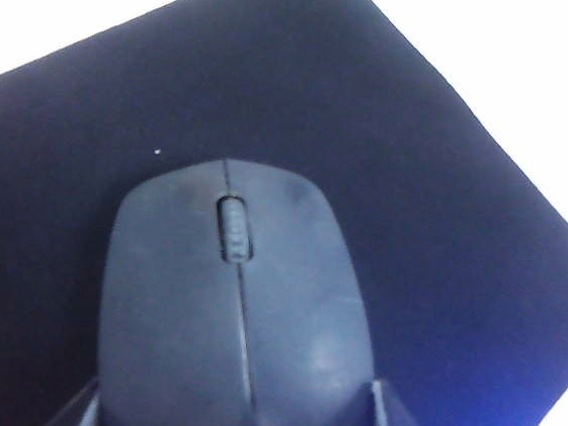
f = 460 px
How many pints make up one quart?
There are two pints in one quart.
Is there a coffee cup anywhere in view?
No, there is no coffee cup in view.
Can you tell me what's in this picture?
A dark computer mouse with a scroll wheel is seen from above on a dark, flat mat, with a bright white surface around the mat's edges.
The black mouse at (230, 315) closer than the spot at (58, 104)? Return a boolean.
True
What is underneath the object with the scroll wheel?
A dark, flat mat
